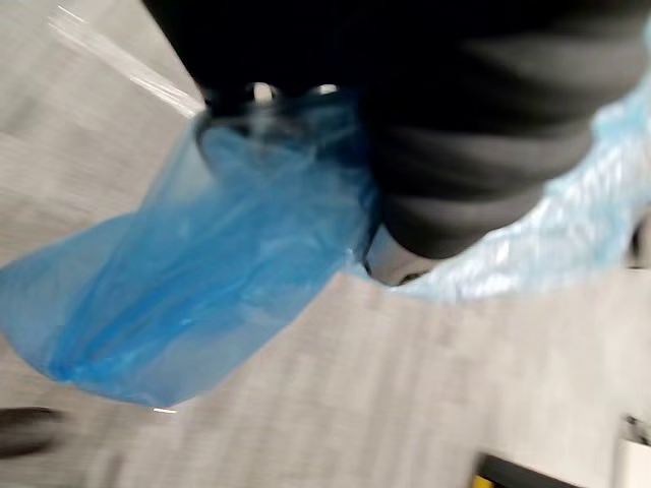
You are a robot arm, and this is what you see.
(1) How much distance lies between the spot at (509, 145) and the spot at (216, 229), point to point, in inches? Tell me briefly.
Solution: distance from the spot at (509, 145) to the spot at (216, 229) is roughly 3.2 in
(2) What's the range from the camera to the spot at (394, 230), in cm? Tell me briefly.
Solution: The estimated depth of the spot at (394, 230) from the camera is 7.6 cm.
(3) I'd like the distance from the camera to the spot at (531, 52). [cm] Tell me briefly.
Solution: Seen from the camera, the spot at (531, 52) lies at a depth of 3.8 cm.
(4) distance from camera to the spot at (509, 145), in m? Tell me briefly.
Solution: Relative to the camera, the spot at (509, 145) sits at a depth of 0.049 m.
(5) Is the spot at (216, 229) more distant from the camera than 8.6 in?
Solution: No.
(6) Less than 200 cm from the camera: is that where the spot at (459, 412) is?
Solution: Yes.
